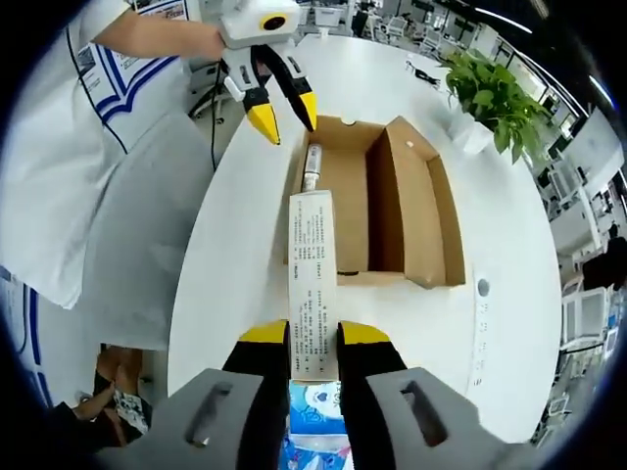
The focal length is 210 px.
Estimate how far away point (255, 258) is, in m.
0.332
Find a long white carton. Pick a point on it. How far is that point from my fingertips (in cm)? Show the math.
Where the fingertips would meet: pixel (331, 314), depth ≈ 12.8 cm
Long white carton: pixel (312, 286), depth ≈ 11.2 cm
Ahead = object depth - fingertip depth = 11.2 - 12.8 = -1.6 cm
Right of the fingertips ≈ -1.3 cm
Down from the fingertips ≈ -2.4 cm
Distance = √(ahead² + right² + down²) = √((-1.6)² + (-1.3)² + (-2.4)²) = 3.2 cm
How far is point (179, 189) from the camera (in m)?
0.321
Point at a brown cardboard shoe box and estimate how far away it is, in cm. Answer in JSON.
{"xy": [397, 225], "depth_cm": 28.3}
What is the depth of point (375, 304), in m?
0.310
